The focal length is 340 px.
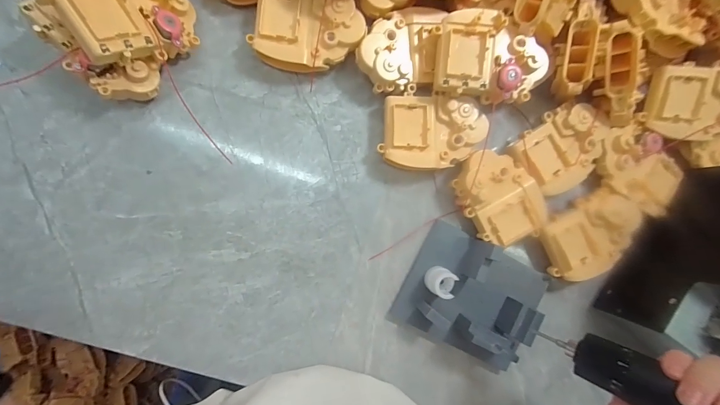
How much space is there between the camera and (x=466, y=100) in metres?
0.314

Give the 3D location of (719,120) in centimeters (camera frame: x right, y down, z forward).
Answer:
(35.3, -8.1, 33.0)

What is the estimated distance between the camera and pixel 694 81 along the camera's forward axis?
32.6cm

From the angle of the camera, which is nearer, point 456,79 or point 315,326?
point 456,79

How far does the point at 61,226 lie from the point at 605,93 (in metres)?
0.511

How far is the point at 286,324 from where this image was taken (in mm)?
329

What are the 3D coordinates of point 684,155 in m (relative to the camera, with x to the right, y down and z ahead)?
(0.346, -0.051, 0.358)

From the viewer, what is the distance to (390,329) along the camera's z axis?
0.343 meters

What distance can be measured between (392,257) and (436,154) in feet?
0.370

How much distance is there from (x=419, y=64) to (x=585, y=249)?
246 mm

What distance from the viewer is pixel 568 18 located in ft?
1.007

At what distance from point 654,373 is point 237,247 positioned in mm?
334

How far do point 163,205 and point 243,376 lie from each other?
0.588ft

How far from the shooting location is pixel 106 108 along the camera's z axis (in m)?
0.305

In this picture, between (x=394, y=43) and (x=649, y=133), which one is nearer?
(x=394, y=43)

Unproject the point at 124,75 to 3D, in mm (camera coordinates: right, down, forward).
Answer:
(-198, -107, 283)

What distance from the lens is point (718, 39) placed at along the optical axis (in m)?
0.318

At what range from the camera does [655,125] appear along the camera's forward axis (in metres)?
0.337

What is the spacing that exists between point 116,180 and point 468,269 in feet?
1.143

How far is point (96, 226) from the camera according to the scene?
30.7 cm
